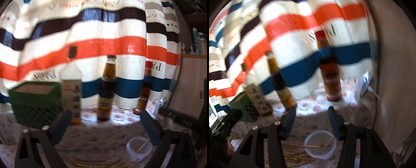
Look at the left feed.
[request] Looking at this photo, would you say the floral-print tablecloth at (100,142) is nearer to the camera than the white printed label at (72,90)? True or false?
[reply] false
[request] what depth is the point at (144,106) at
[reply] It's about 13.7 inches away.
[request] Along the viewing direction, how far away is the red-capped brown sauce bottle at (144,90)?
[reply] It's roughly 13.4 inches from the lens.
[request] Estimate how far from the lens the yellow label at (105,105) is.
[reply] I'd estimate 11.4 inches.
[request] How far from the camera would you say the green woven-pattern box at (35,101) is?
[reply] Depth: 6.6 inches.
